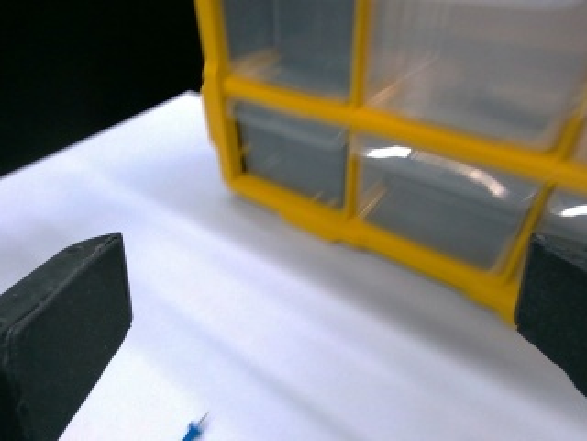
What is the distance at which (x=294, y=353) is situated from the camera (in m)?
0.261

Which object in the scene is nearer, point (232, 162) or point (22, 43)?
point (232, 162)

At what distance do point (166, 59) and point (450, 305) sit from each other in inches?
61.20

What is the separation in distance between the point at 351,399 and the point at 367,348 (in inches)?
1.47

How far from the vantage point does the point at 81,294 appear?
73 millimetres

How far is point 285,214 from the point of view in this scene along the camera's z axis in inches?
14.06

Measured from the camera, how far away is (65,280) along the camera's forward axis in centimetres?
6.9

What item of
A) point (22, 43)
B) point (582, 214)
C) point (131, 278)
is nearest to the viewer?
point (582, 214)

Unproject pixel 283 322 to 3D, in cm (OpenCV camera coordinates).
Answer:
(-0.7, 7.2, 28.0)

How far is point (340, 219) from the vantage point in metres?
0.328

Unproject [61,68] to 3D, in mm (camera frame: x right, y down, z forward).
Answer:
(-746, -487, 1257)

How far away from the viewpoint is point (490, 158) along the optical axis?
22.4cm

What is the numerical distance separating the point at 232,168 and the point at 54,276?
12.08 inches

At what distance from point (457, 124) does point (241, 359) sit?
198mm

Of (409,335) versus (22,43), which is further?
(22,43)

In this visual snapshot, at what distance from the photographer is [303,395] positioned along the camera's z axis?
239 millimetres

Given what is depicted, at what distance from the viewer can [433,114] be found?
0.787ft

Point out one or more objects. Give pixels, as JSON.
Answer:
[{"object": "blue pin", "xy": [193, 430]}]
